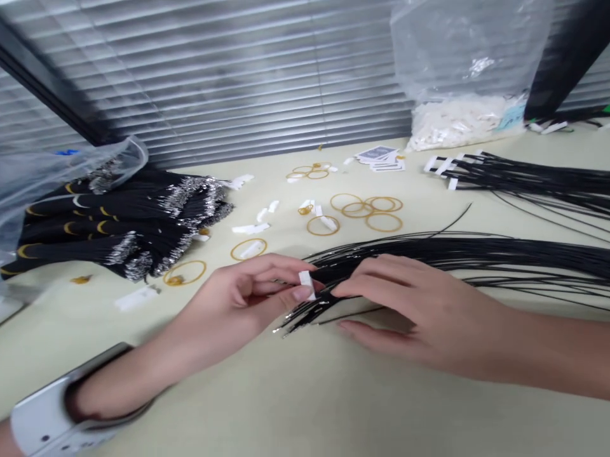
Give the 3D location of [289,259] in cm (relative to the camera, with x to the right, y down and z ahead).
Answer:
(-1.2, 3.3, 16.1)

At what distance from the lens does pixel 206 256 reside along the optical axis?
0.829 ft

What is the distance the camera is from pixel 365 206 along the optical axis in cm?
28.1

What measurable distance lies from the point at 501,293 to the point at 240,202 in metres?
0.352

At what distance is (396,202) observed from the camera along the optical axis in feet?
0.906

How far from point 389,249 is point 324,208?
0.404 feet

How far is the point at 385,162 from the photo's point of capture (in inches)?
14.77

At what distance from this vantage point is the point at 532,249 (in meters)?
0.182

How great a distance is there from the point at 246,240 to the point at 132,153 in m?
0.290

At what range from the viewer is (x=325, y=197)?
31.1cm

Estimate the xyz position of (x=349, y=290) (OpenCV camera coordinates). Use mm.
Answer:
(31, 57, 136)

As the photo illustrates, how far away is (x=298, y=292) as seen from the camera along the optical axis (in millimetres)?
156

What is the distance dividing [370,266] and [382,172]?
11.25 inches

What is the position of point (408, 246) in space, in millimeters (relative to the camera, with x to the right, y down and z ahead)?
(110, 26, 208)

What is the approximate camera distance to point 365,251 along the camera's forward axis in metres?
0.213

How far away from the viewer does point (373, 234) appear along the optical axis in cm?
23.6
